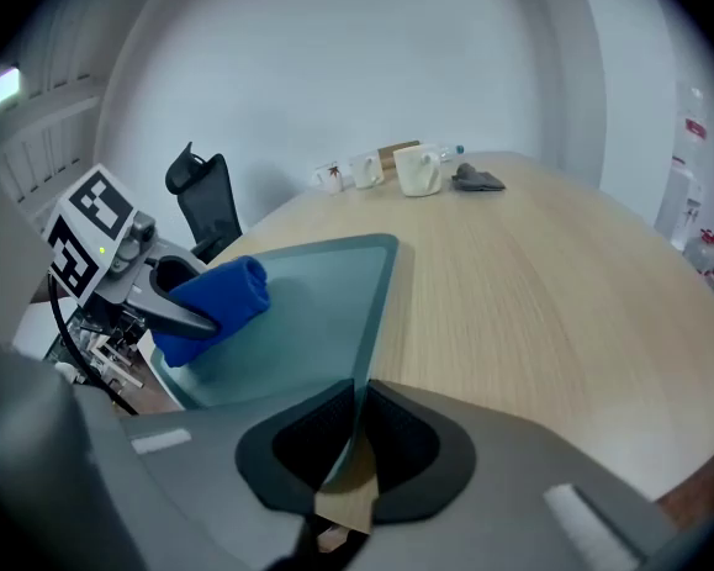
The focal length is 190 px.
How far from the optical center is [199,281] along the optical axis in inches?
6.03

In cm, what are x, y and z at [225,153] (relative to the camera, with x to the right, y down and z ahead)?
(-81.0, -80.8, 87.4)

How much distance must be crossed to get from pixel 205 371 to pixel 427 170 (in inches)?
16.82

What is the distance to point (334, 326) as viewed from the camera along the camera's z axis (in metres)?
0.150

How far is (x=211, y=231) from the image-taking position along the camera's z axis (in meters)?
0.747

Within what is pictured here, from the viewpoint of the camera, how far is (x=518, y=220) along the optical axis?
0.184 meters

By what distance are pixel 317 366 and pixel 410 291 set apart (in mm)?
97

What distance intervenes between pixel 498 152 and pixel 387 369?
38.13 inches

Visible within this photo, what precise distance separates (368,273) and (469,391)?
0.455ft

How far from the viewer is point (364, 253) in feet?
0.727

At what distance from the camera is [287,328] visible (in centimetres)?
16.2

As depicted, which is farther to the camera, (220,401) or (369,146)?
(369,146)

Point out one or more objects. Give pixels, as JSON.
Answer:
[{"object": "pale wooden desk", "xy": [562, 300]}]

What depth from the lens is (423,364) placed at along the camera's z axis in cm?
10.4

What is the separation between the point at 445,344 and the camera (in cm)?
10.9

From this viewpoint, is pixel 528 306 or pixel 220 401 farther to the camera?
pixel 220 401

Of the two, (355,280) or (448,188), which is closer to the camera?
(355,280)

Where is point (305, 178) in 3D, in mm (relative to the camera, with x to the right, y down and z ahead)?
(-280, -575, 910)
